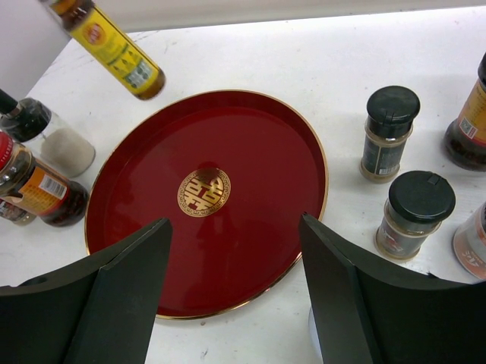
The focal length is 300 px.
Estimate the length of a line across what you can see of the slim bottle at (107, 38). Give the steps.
Real span ≈ 3.6 cm
Endpoints: (92, 54), (117, 28)
Apparent span = √((117 − 92)² + (54 − 28)²) = 36 px
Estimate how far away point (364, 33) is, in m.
0.446
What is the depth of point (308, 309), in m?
0.280
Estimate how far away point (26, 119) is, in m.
0.368
